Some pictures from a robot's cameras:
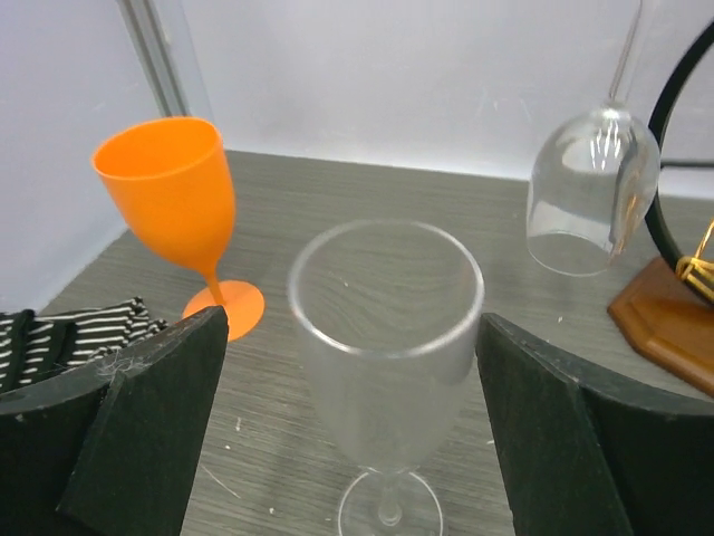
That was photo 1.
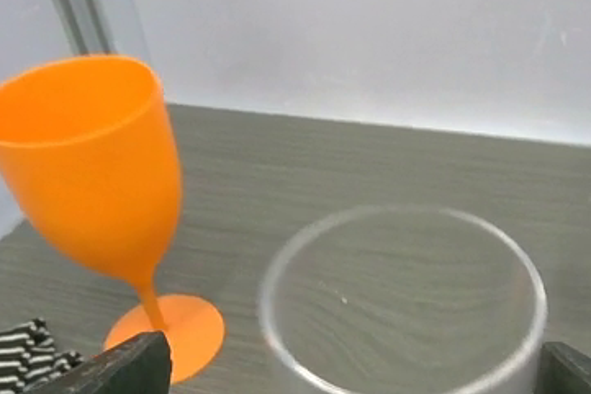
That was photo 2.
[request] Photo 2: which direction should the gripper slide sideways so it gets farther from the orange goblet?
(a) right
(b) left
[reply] a
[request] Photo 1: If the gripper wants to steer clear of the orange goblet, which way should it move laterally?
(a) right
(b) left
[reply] a
